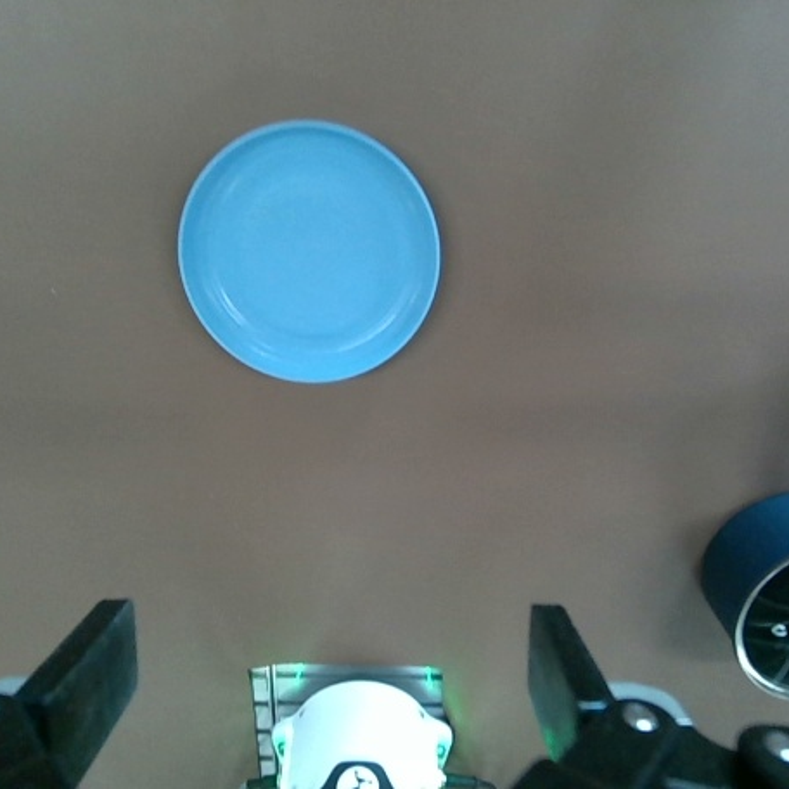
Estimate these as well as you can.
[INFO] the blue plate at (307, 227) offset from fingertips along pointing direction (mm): 376
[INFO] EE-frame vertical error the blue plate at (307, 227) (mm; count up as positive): 133
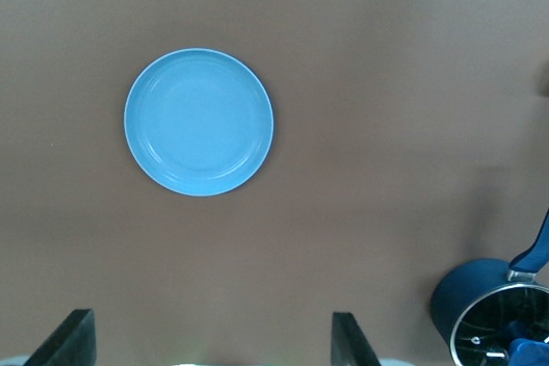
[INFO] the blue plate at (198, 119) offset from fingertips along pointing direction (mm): 406
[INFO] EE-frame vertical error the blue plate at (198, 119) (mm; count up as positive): 91
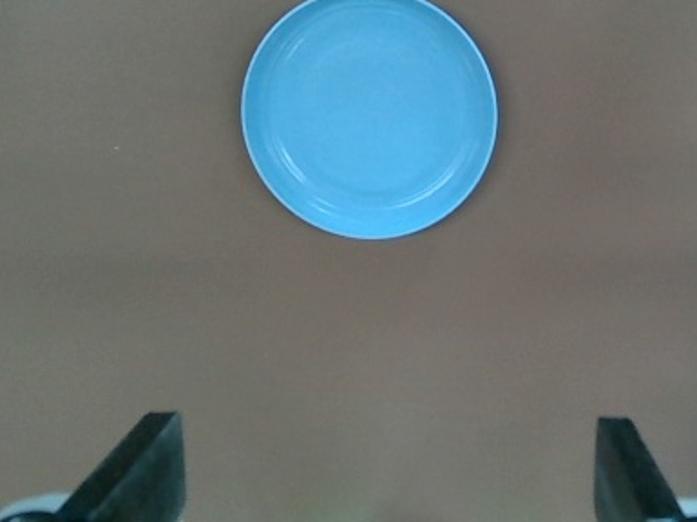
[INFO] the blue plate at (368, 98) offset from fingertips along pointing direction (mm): 413
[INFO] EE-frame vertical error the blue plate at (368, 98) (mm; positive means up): 77
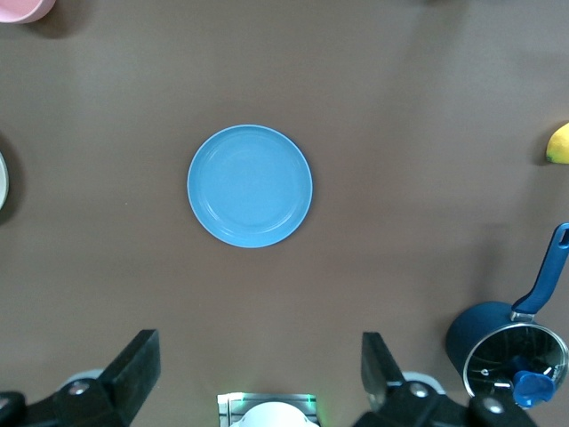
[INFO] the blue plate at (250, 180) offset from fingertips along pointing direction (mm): 415
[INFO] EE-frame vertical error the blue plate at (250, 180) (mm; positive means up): 69
